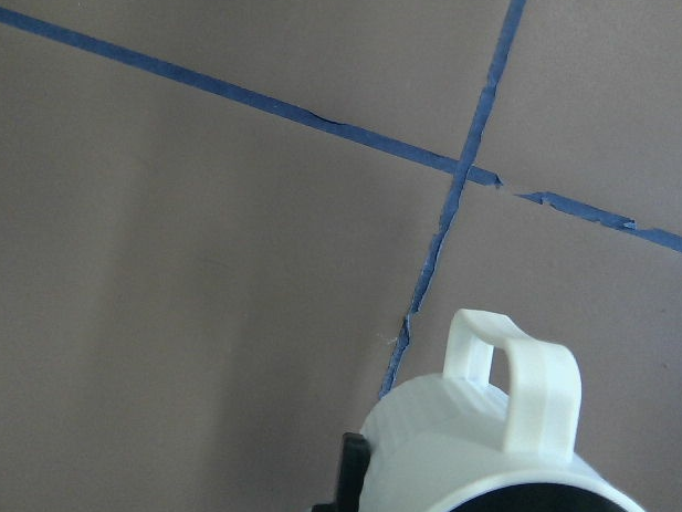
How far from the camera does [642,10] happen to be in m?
0.343

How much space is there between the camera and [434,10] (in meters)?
0.344

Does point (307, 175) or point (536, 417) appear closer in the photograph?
point (536, 417)

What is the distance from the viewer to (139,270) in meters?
0.355

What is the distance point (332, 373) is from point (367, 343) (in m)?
0.032

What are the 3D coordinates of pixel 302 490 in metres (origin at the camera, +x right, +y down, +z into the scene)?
(-0.027, 0.166, 0.363)

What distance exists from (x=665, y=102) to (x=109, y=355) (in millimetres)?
419

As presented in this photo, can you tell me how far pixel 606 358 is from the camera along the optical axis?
35.7 centimetres

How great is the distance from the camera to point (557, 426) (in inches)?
5.68

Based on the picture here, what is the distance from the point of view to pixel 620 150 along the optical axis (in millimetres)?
348

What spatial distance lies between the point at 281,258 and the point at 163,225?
0.275 ft

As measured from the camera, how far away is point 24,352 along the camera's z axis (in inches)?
14.11

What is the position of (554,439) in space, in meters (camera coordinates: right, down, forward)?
(0.060, 0.052, 0.145)

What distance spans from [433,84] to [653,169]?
0.528ft

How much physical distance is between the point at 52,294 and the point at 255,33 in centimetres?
22.6

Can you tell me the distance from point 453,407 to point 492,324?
0.031m

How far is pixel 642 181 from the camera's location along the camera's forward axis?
34.9cm

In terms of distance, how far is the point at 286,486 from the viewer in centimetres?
36.3

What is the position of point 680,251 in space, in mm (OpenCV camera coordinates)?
(234, -3, 352)

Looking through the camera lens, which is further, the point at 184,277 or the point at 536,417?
the point at 184,277
